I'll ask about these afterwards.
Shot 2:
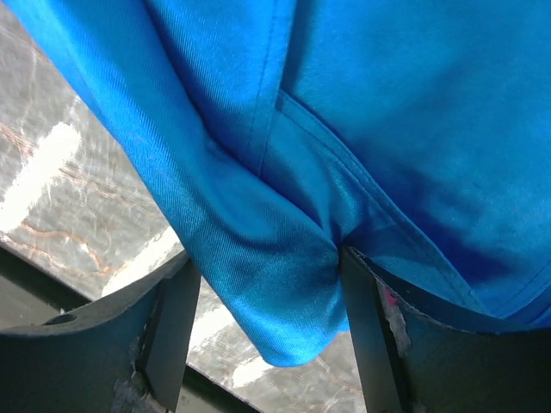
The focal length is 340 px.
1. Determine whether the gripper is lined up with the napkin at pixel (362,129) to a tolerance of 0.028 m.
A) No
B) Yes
A
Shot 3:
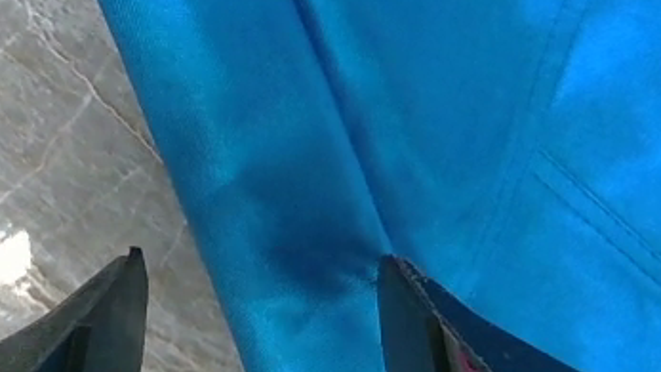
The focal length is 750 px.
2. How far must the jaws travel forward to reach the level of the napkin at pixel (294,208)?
0.011 m
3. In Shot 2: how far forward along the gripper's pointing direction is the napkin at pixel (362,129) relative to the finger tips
0.021 m
